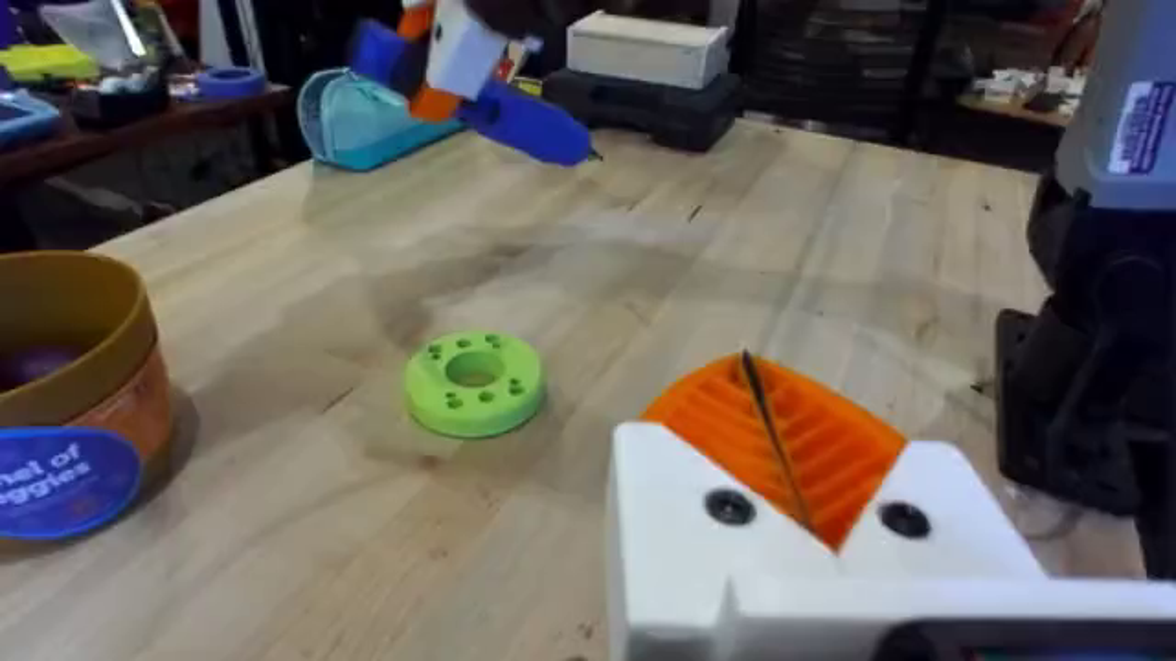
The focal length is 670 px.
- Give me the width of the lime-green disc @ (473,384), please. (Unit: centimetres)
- That'd be about 8.4 centimetres.
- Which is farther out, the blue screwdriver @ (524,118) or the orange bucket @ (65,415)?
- The blue screwdriver.
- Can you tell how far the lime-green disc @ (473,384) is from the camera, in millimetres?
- It's 433 millimetres away.
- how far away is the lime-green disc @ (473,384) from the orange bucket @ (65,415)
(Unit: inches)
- Close to 8.2 inches.
